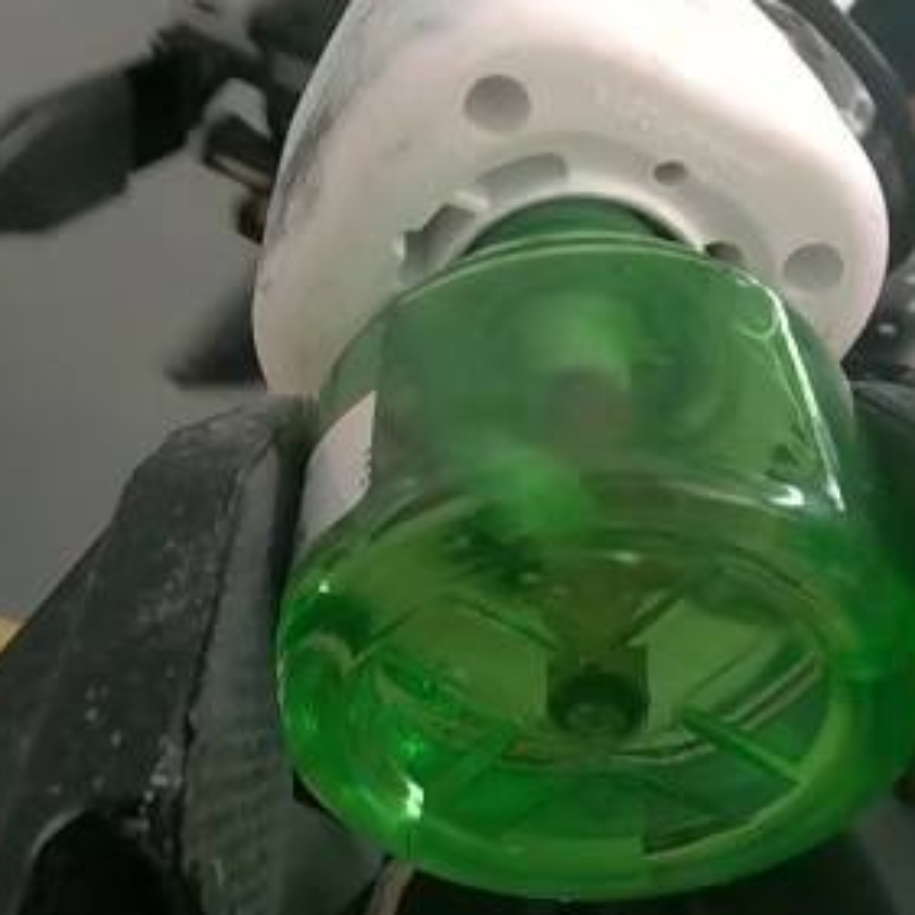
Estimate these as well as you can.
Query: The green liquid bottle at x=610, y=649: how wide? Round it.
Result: approximately 4 centimeters
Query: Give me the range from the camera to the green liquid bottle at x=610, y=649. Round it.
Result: approximately 8 centimeters
